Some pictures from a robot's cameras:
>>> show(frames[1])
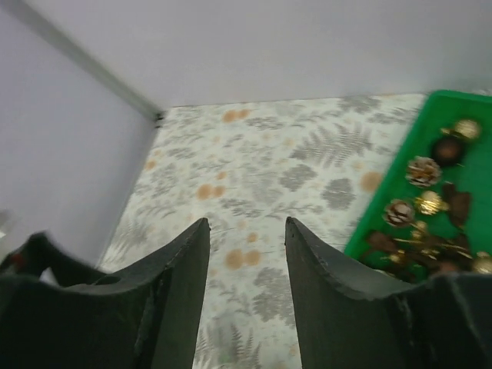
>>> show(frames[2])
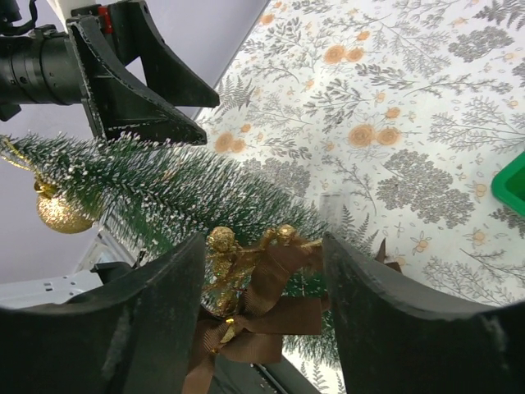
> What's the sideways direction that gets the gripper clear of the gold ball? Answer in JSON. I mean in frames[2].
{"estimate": "right"}
